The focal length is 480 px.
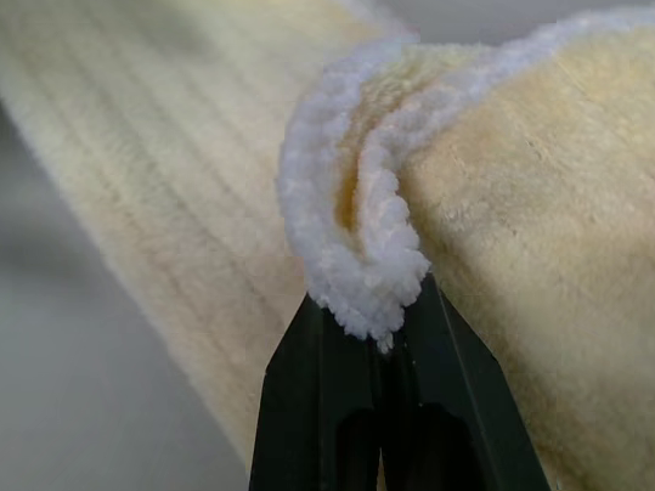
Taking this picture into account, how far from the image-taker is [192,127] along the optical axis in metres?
0.123

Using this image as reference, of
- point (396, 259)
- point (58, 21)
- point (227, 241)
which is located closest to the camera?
point (396, 259)

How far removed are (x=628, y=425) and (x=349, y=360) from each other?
45mm

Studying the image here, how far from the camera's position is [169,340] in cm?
9.9

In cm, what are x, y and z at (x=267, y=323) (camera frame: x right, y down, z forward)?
(-1.2, 1.5, 9.3)

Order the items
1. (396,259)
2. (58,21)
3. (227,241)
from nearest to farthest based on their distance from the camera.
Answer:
(396,259)
(227,241)
(58,21)

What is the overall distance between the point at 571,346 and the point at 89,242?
106 mm

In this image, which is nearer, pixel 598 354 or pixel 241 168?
pixel 598 354

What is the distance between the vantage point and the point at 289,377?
6.4 centimetres

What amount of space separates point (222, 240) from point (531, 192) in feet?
0.209

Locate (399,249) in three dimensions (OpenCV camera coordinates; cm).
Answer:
(1.1, 0.1, 7.2)

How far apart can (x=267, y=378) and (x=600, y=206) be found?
7.0 cm

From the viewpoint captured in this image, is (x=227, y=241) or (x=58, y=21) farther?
(x=58, y=21)

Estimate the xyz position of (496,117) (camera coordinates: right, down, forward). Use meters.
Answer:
(0.035, -0.026, 0.099)

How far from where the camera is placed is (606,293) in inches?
3.30

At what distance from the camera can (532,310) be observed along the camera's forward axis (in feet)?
0.275

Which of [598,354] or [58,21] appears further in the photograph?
[58,21]

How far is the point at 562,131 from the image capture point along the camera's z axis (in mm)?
97

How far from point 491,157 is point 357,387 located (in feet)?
0.187

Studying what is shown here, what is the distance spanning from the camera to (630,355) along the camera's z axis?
0.078 metres

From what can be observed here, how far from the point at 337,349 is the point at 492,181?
5.0cm

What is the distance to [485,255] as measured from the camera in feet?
0.291

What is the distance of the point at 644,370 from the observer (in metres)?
0.077
